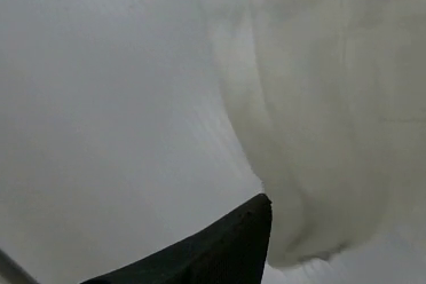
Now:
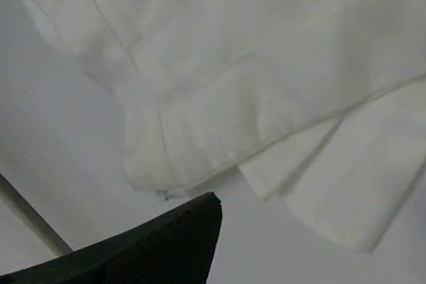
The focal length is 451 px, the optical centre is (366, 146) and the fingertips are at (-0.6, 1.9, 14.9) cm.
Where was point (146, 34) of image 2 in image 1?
[387, 23]
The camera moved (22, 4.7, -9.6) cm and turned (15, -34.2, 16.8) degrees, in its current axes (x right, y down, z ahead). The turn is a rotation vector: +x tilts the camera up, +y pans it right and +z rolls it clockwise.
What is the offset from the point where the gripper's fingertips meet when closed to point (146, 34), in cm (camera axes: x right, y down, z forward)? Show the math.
Same point in image 1: (387, 23)
Lens distortion: small
Without the rotation = (387, 23) rotated by (-15, 34.2, -16.8) degrees = (663, 87)
Parallax in x = 663 - 146 = 517 px
Pixels from centre = 663 - 366 = 297 px
Depth = (focal length × move right - pixels from centre × move ahead) / parallax = (451 × 22 - 297 × (-9.6)) / 517 = (9922 - (-2851.2)) / 517 = 12773.2 / 517 = 24.7 cm
Right of the camera = (x - centre x) × depth / focal length = (146 - 366) × 24.7 / 451 = -12.0 cm
Down from the camera = (y - centre y) × depth / focal length = (34 - 146) × 24.7 / 451 = -6.1 cm
From the fingertips = (right, down, depth) - fingertips = (-12.0, -6.1, 24.7) - (-0.6, 1.9, 14.9) = (-11.4, -8.0, 9.8) cm
Between the fingers? no
